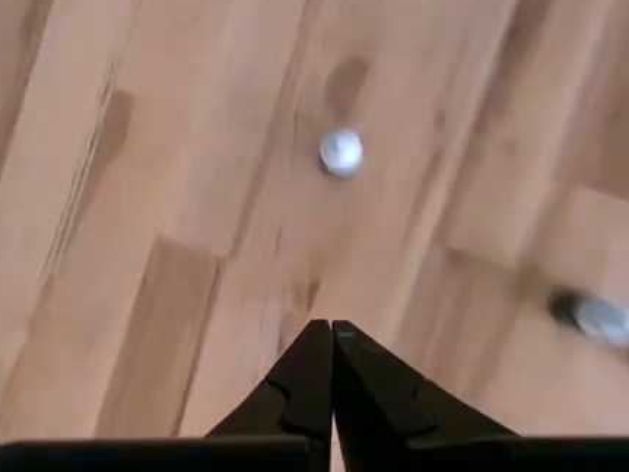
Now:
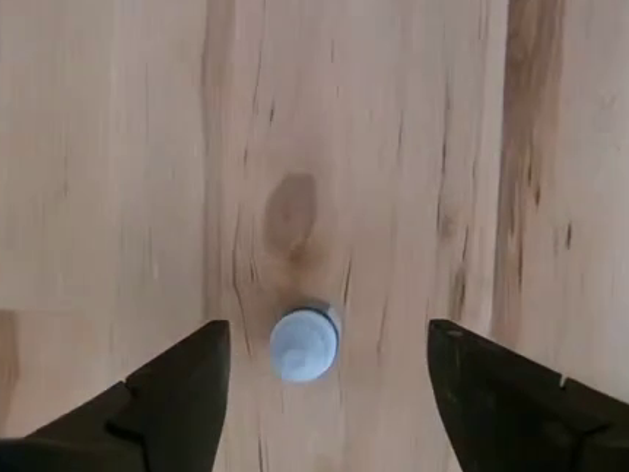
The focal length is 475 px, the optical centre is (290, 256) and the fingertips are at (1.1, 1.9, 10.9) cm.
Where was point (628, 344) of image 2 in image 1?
[525, 220]
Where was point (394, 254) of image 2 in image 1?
[404, 127]
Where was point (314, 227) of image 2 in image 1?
[358, 98]
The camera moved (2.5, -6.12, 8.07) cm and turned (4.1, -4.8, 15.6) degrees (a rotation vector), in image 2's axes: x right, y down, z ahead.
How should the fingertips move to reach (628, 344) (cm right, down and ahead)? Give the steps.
Match in image 1: (525, 220)
Lens distortion: small
With the camera's turn undone = (525, 220) rotated by (-4.1, 4.8, -15.6) degrees = (559, 183)
Parallax in y = 183 - 344 = -161 px
Pixels from centre = 183 - 256 = -73 px
Depth = (focal length · move down - pixels from centre · move ahead) / parallax = (475 · (-6.12) - (-73) · 8.07) / (-161) = (-2907 - (-589.11)) / (-161) = -2317.89 / (-161) = 14.4 cm
Right of the camera ≈ 10.4 cm
Down from the camera ≈ 2.7 cm
From the fingertips = (right, down, depth) - fingertips = (10.4, 2.7, 14.4) - (1.1, 1.9, 10.9) = (9.3, 0.8, 3.5) cm
Between the fingers? no
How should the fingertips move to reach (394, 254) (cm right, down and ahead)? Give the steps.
Match in image 1: (404, 127)
Lens distortion: small
With the camera's turn undone = (404, 127) rotated by (-4.1, 4.8, -15.6) degrees = (409, 129)
Parallax in y = 129 - 254 = -125 px
Pixels from centre = 129 - 256 = -127 px
Depth = (focal length · move down - pixels from centre · move ahead) / parallax = (475 · (-6.12) - (-127) · 8.07) / (-125) = (-2907 - (-1024.89)) / (-125) = -1882.11 / (-125) = 15.1 cm
Right of the camera = (x - centre x) · depth / focal length = (394 - 290) · 15.1 / 475 = 3.3 cm
Down from the camera = (y - centre y) · depth / focal length = (254 - 256) · 15.1 / 475 = -0.1 cm
From the fingertips = (right, down, depth) - fingertips = (3.3, -0.1, 15.1) - (1.1, 1.9, 10.9) = (2.2, -2.0, 4.2) cm
Between the fingers? no
